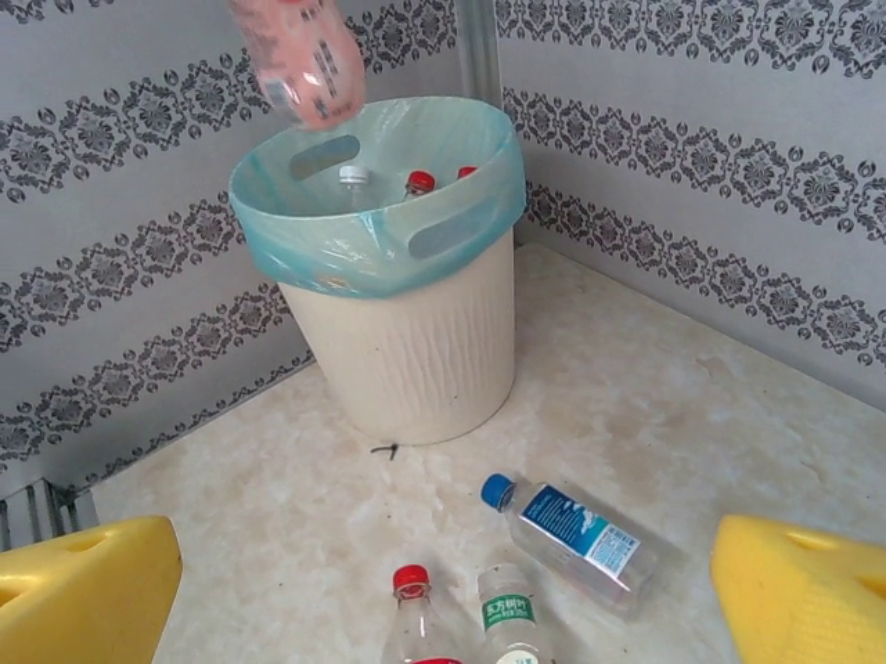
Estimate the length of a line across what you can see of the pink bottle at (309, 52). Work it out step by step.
Actual span ≈ 6.7 cm
Edge pixels: (255, 73), (352, 37)
Span in the image = √((352 - 255)² + (73 - 37)²) = 103 px
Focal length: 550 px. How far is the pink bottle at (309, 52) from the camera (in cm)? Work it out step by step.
Distance = focal length · actual span / span in the image = 550 · 6.7 / 103 = 35.8 cm
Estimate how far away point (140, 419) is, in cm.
70.2
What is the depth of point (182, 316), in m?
0.674
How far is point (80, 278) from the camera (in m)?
0.584
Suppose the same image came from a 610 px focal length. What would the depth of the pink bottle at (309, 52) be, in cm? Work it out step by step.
Distance = focal length · actual span / span in the image = 610 · 6.7 / 103 = 39.7 cm
